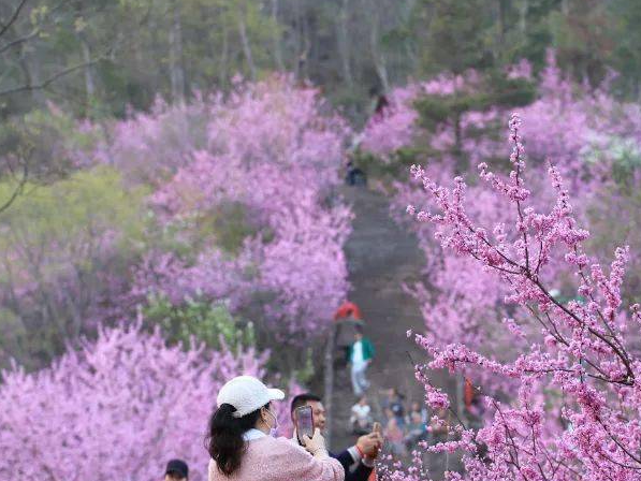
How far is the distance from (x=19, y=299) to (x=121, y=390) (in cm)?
1006

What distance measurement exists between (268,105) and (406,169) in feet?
24.0

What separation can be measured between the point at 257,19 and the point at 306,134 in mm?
9383

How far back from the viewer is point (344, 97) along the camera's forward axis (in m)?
55.4

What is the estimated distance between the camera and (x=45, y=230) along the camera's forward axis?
102ft

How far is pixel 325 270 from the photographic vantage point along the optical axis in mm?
33350

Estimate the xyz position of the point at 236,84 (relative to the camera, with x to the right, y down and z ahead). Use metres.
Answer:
(-2.67, -4.99, 49.28)

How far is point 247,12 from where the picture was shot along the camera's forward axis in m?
53.2

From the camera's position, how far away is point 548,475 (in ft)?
24.3

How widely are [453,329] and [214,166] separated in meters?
10.7

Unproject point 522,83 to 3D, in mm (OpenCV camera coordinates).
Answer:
(4960, -3867, 37500)

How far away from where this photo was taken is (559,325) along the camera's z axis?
9.18 metres

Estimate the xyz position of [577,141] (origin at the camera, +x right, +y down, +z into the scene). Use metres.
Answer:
(6.94, -2.69, 41.18)

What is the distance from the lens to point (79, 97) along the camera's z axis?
17354 mm

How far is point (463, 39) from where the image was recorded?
128ft

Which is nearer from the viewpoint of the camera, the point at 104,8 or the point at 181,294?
the point at 104,8

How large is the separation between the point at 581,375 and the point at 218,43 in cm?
4877

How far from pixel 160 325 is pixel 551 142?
15.5 m

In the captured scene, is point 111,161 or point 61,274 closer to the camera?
point 61,274

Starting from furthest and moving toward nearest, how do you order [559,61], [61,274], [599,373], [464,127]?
[559,61] → [464,127] → [61,274] → [599,373]

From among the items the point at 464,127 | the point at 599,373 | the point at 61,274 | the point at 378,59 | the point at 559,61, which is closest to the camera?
the point at 599,373

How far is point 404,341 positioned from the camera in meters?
32.2

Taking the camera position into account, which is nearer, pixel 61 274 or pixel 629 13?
pixel 61 274
